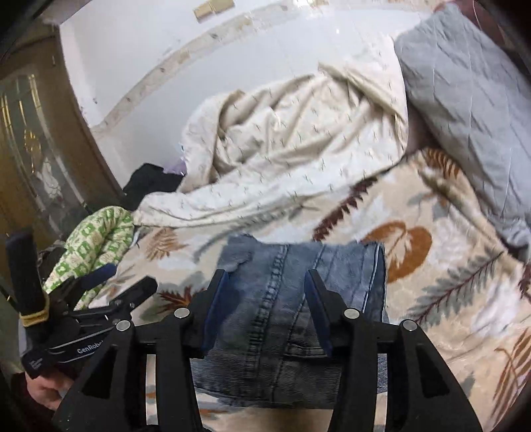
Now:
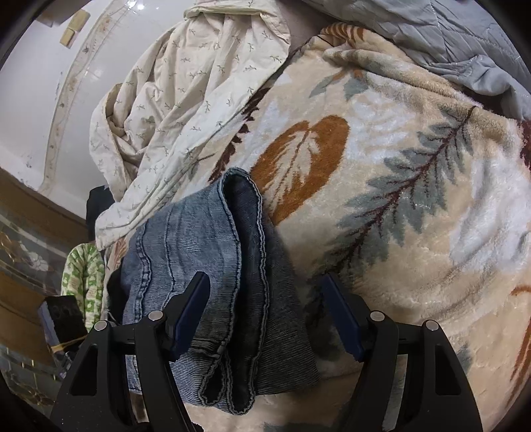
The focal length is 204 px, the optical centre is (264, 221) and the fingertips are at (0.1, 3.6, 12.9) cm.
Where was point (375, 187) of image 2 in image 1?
[439, 284]
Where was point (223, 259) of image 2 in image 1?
[352, 299]
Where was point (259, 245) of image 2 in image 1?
[383, 298]
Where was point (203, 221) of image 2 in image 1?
[352, 269]
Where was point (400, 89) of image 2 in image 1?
[467, 227]
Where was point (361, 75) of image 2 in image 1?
[446, 204]
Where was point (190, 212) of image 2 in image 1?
[340, 258]
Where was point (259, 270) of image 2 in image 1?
[380, 314]
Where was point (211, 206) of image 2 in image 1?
[365, 262]
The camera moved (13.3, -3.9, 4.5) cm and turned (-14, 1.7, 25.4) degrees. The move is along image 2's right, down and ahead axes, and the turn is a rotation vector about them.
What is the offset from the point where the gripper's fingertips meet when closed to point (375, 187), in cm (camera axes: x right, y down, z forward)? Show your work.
Match in image 1: (439, 284)
Lens distortion: too large to triangulate
Depth ≈ 13.5 cm
Right of the camera ≈ 8.3 cm
Down from the camera ≈ -2.6 cm
Offset = (right, down, depth) − fingertips = (8.3, -2.6, 13.5) − (0.1, 3.6, 12.9) = (8.2, -6.2, 0.6) cm
Would closing now pinch that exact spot? no
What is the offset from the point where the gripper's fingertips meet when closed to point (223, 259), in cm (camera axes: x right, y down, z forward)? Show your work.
Match in image 1: (352, 299)
Lens distortion: too large to triangulate
Depth ≈ 14.2 cm
Right of the camera = (x − centre x) × depth ÷ focal length = (223 − 264) × 14.2 ÷ 204 = -2.9 cm
Down from the camera = (y − centre y) × depth ÷ focal length = (259 − 221) × 14.2 ÷ 204 = 2.6 cm
Offset = (right, down, depth) − fingertips = (-2.9, 2.6, 14.2) − (0.1, 3.6, 12.9) = (-3.0, -1.0, 1.3) cm
Would closing now pinch that exact spot? maybe
